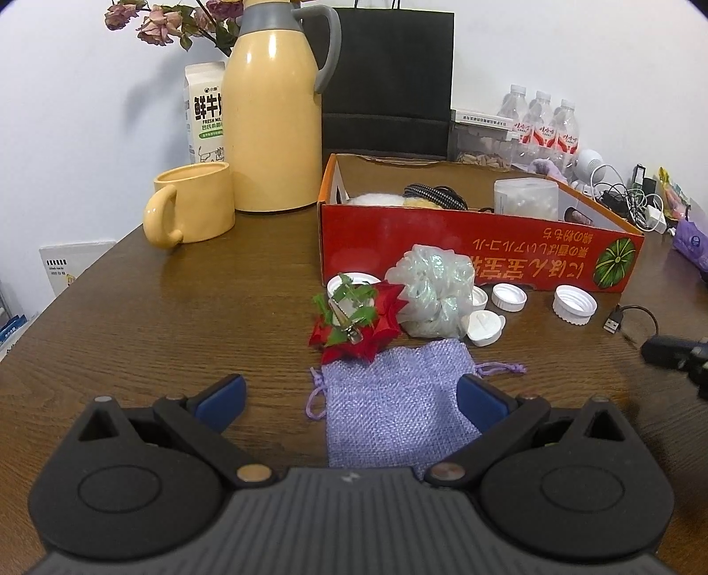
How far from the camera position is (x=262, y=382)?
0.182m

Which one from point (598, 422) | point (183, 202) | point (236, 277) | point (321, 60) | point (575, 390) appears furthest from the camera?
point (321, 60)

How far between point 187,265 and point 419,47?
471 millimetres

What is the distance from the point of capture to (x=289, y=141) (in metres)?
0.376

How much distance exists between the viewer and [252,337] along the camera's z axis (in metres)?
0.215

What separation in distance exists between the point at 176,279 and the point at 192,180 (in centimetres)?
11.1

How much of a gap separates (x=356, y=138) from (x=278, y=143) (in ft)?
0.605

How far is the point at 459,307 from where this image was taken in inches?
7.81

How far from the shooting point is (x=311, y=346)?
8.21 inches

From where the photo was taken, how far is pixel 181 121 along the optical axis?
0.580 metres

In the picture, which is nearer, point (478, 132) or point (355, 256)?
point (355, 256)

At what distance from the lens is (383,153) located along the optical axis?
517mm

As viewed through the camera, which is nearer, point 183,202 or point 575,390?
point 575,390

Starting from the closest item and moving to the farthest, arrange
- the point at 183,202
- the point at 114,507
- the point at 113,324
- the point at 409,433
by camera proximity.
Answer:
the point at 114,507
the point at 409,433
the point at 113,324
the point at 183,202

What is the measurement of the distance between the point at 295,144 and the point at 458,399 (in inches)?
14.24

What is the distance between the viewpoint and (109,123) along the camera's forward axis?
22.18 inches

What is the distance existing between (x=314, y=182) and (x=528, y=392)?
0.370m

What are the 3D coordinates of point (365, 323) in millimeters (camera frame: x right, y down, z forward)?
(7, 14, 171)

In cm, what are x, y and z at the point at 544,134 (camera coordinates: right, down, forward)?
(38.6, -32.2, 52.1)

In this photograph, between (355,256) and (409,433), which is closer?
(409,433)

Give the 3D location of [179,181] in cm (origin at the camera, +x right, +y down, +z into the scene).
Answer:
(-18.1, -12.1, 30.0)

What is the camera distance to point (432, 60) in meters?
0.420

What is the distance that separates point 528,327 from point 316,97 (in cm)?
36.1
